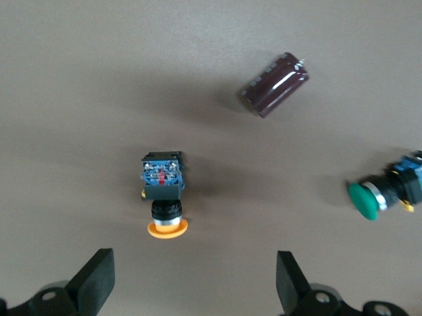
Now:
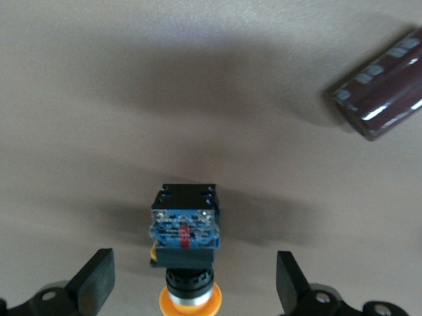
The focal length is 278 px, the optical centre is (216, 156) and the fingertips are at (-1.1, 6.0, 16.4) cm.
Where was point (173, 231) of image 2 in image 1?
[154, 175]
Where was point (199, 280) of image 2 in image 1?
[171, 208]
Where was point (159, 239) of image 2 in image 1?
[146, 180]
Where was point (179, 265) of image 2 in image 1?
[159, 197]
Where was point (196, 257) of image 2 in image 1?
[168, 191]
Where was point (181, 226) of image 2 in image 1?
[159, 171]
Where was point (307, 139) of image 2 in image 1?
[231, 120]
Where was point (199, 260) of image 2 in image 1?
[170, 193]
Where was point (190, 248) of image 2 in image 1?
[165, 185]
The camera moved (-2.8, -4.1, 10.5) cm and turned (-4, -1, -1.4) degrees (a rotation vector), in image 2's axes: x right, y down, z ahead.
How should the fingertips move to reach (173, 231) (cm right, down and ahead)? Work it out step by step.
Same point in image 1: (154, 175)
Lens distortion: small
Corrected for the turn = (154, 175) rotated by (4, 1, 1.4) degrees = (159, 154)
Parallax in y = 154 - 231 = -77 px
Pixels from centre = 154 - 156 = -2 px
Depth = (focal length * move down - pixels from centre * move ahead) / parallax = (278 * (-4.1) - (-2) * 10.5) / (-77) = (-1139.8 - (-21)) / (-77) = -1118.8 / (-77) = 14.5 cm
Right of the camera = (x - centre x) * depth / focal length = (173 - 216) * 14.5 / 278 = -2.2 cm
Down from the camera = (y - centre y) * depth / focal length = (231 - 156) * 14.5 / 278 = 3.9 cm
From the fingertips = (right, down, depth) - fingertips = (-2.2, 3.9, 14.5) - (-1.1, 6.0, 16.4) = (-1.1, -2.1, -1.9) cm
If I closed now, would that point be between the fingertips? no
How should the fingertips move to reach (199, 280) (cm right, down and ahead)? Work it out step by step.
Same point in image 1: (171, 208)
Lens distortion: small
Corrected for the turn = (171, 208) rotated by (4, 1, 1.4) degrees = (175, 187)
Parallax in y = 187 - 280 = -93 px
Pixels from centre = 187 - 156 = 31 px
Depth = (focal length * move down - pixels from centre * move ahead) / parallax = (278 * (-4.1) - 31 * 10.5) / (-93) = (-1139.8 - 325.5) / (-93) = -1465.3 / (-93) = 15.8 cm
Right of the camera = (x - centre x) * depth / focal length = (199 - 216) * 15.8 / 278 = -1.0 cm
Down from the camera = (y - centre y) * depth / focal length = (280 - 156) * 15.8 / 278 = 7.0 cm
From the fingertips = (right, down, depth) - fingertips = (-1.0, 7.0, 15.8) - (-1.1, 6.0, 16.4) = (0.1, 1.0, -0.6) cm
If I closed now, would that point be between the fingertips? maybe
